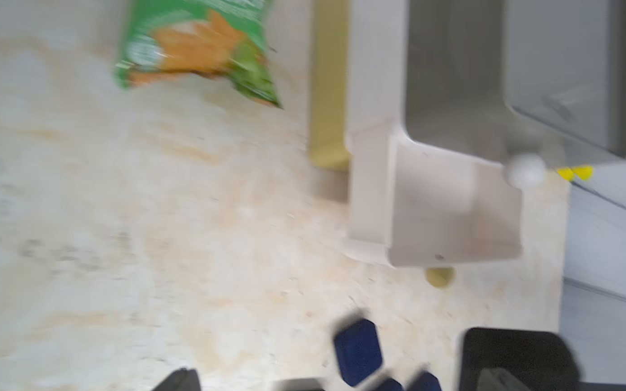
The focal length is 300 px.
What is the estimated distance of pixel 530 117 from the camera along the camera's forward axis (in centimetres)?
16.7

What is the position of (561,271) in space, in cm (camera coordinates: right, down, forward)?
(56.6, 16.2, 65.1)

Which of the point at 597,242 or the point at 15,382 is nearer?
the point at 15,382

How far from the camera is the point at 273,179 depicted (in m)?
0.316

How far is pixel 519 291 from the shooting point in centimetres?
55.7

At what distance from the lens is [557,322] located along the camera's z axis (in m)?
0.635

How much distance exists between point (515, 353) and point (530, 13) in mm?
175

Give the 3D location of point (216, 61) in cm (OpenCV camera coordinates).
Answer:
(-7.4, -9.7, 24.4)

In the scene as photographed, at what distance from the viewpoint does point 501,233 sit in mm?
320

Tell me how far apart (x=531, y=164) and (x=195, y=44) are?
262 millimetres

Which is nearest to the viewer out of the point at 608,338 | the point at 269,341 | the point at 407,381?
the point at 269,341

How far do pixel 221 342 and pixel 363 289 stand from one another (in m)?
0.173

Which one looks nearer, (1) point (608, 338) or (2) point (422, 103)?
(2) point (422, 103)

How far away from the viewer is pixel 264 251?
310 mm

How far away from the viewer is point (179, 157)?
0.274 meters

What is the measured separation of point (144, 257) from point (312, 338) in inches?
7.45

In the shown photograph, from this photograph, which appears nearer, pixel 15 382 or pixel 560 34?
pixel 560 34

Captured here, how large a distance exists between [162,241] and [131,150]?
0.245 feet

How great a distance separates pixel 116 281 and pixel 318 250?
0.189 metres

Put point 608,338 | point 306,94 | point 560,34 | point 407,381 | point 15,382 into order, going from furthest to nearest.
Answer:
point 608,338, point 407,381, point 306,94, point 15,382, point 560,34

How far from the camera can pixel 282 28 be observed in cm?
32.4

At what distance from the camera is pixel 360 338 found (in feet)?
1.113

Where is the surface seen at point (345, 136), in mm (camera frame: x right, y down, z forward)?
(31, -50, 277)
